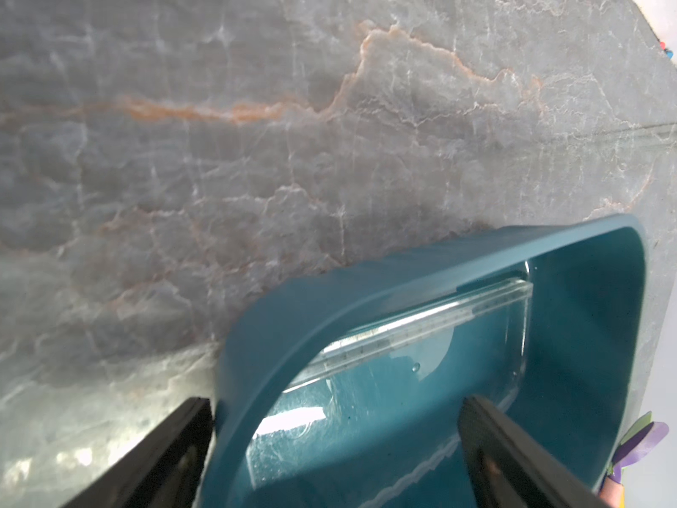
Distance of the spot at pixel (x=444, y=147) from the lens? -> 164mm
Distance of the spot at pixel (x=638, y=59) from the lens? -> 272mm
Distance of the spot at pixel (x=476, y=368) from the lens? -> 199mm
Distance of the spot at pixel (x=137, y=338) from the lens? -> 102mm
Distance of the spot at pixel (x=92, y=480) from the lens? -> 102mm
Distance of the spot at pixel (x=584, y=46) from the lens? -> 221mm
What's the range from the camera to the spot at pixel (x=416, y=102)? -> 149mm
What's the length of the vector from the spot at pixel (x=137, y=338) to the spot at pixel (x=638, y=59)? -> 438mm
